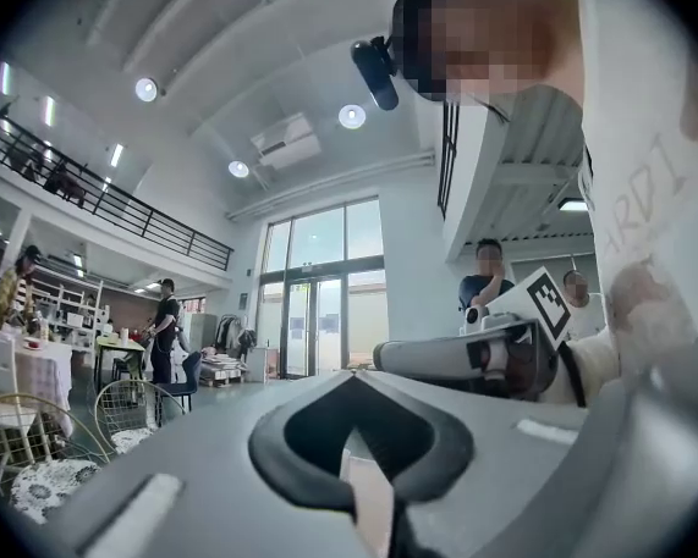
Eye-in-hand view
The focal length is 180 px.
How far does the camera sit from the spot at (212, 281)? Roughly 4469 mm from the viewpoint.
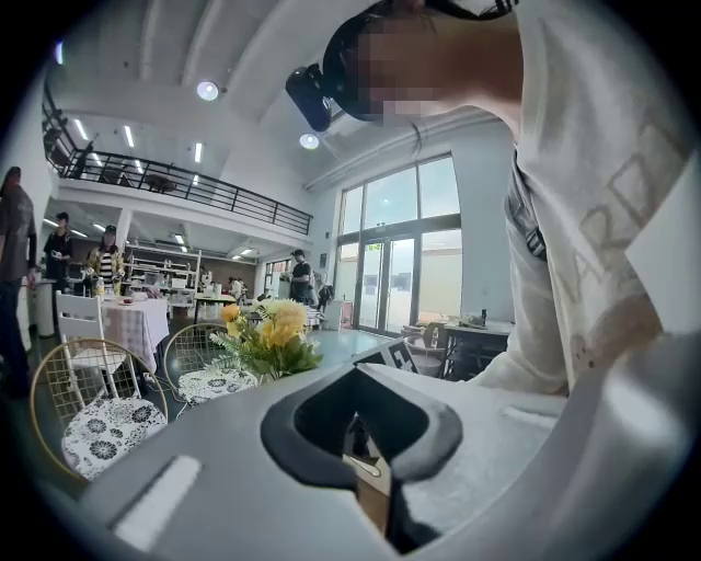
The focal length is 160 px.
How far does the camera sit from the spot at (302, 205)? Roughly 5488 mm from the viewpoint.
